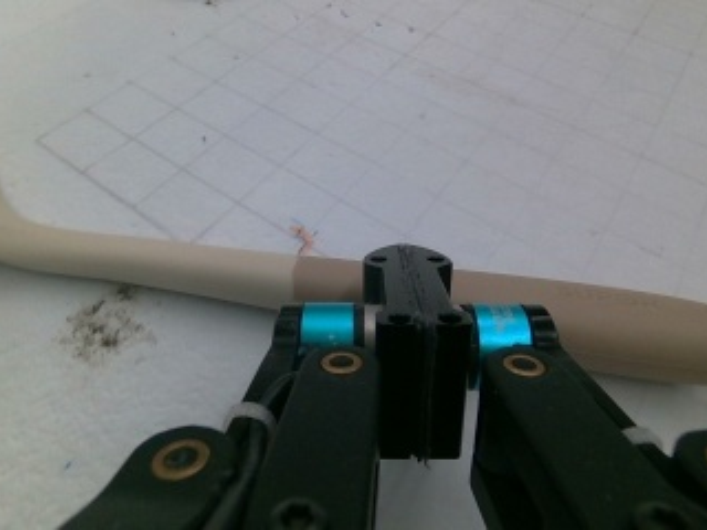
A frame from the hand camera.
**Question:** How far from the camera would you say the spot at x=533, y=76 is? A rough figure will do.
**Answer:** Estimated at 8 inches.

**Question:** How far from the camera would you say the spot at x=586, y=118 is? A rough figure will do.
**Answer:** Estimated at 7 inches.

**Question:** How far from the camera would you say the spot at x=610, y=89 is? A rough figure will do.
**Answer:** Estimated at 7 inches.

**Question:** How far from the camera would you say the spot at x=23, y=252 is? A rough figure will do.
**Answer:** Estimated at 5 inches.

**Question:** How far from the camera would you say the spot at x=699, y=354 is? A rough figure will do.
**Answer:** Estimated at 4 inches.

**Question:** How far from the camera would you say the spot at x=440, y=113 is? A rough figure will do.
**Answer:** Estimated at 7 inches.

